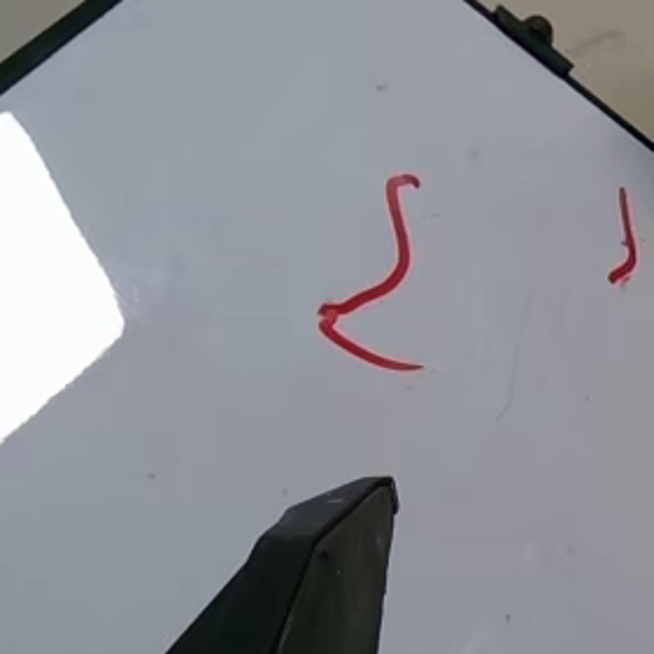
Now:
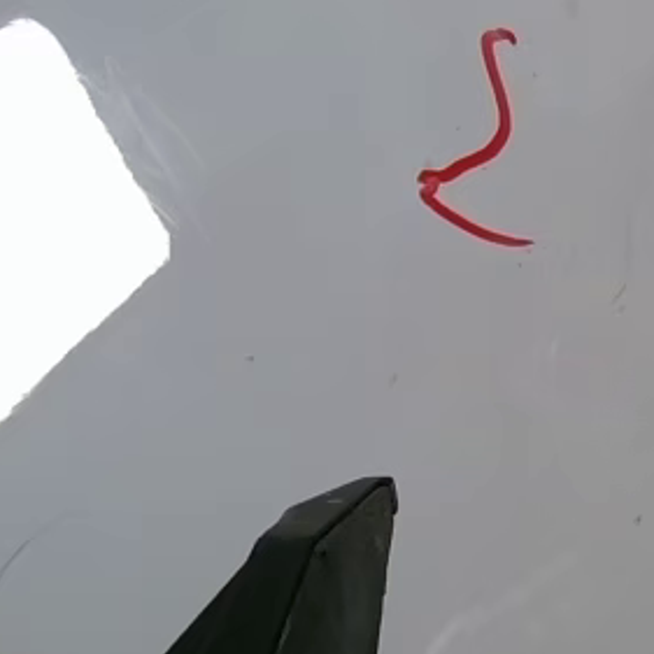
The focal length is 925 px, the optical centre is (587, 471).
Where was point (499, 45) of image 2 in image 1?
[403, 189]
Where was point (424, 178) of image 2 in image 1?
[324, 310]
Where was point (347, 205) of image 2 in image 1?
[251, 338]
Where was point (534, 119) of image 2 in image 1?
[432, 257]
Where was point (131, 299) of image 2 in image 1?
[46, 426]
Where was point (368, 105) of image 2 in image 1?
[276, 247]
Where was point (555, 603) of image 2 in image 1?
out of view
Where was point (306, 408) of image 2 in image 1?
[201, 521]
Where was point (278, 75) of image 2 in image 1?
[194, 222]
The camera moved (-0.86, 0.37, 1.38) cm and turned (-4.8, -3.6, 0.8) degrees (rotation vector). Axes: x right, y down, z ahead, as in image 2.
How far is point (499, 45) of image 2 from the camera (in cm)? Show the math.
In image 1: (403, 189)
Lens distortion: small
With the camera's turn undone = (403, 189) rotated by (4.8, 3.6, -0.8) degrees = (454, 108)
Disparity in y = 108 - 45 = 63 px
Pixels from centre = 108 - 471 = -363 px
Depth = (focal length * move down - pixels from centre * move ahead) / disparity = (925 * 0.37 - (-363) * 1.38) / 63 = (342.25 - (-500.94)) / 63 = 843.19 / 63 = 13.4 cm
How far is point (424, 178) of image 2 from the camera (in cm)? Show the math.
In image 1: (324, 310)
Lens distortion: small
With the camera's turn undone = (324, 310) rotated by (4.8, 3.6, -0.8) degrees = (379, 235)
Disparity in y = 235 - 178 = 57 px
Pixels from centre = 235 - 471 = -236 px
Depth = (focal length * move down - pixels from centre * move ahead) / disparity = (925 * 0.37 - (-236) * 1.38) / 57 = (342.25 - (-325.68)) / 57 = 667.93 / 57 = 11.7 cm
